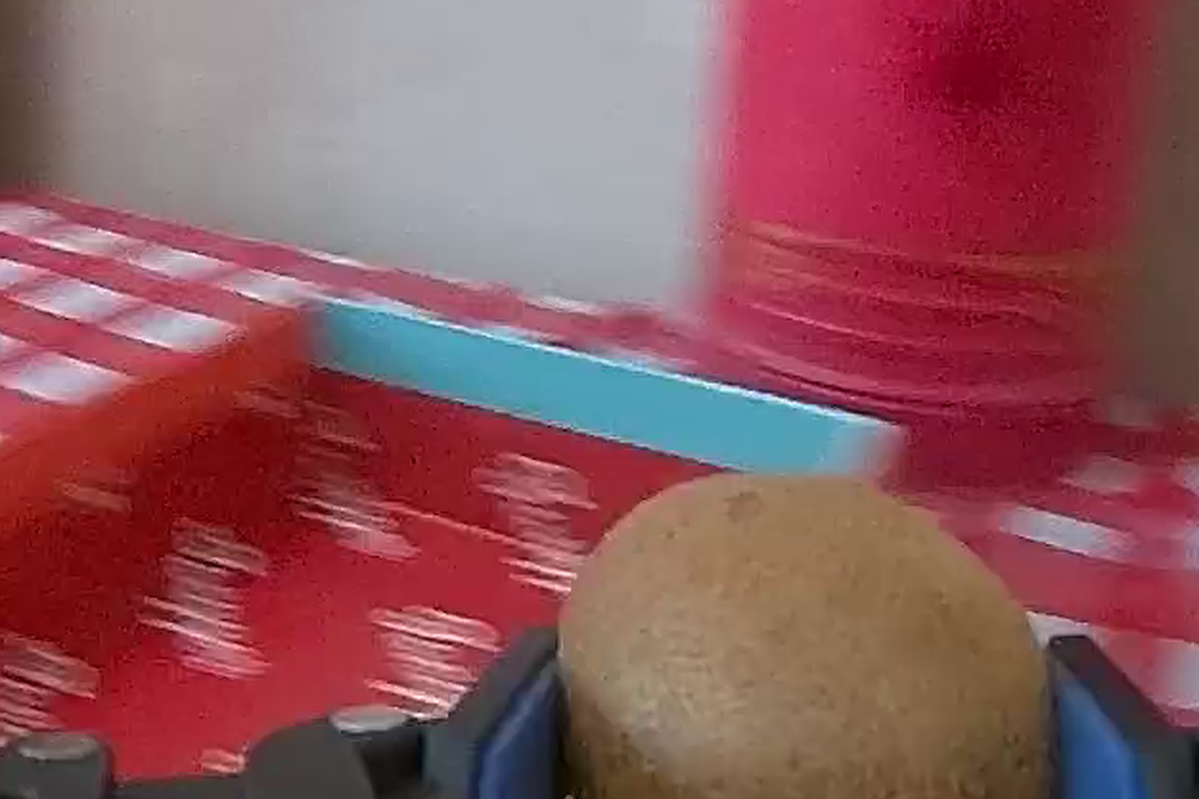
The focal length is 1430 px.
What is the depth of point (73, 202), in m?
0.62
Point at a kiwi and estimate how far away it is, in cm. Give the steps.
Position in the image: (809, 706)
Edges: (567, 722), (1048, 722)
Size in the image = 1048 - 567 = 481 px
Actual size ≈ 4.1 cm
Depth = focal length × actual size / size in the image = 1430 × 4.1 / 481 = 12.2 cm
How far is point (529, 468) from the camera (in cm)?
36.7
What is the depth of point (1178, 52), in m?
0.52
